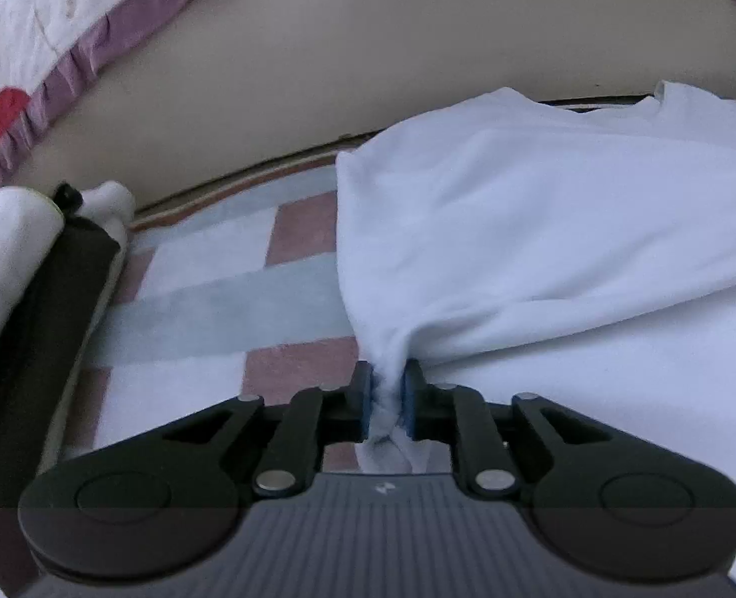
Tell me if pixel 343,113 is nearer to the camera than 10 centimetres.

no

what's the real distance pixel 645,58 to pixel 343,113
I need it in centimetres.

approximately 31.0 centimetres

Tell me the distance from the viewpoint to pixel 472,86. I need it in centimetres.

approximately 28.9 centimetres

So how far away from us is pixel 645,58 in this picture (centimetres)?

approximately 22.9 centimetres

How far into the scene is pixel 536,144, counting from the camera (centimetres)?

approximately 20.8 centimetres

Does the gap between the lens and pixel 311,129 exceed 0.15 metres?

yes

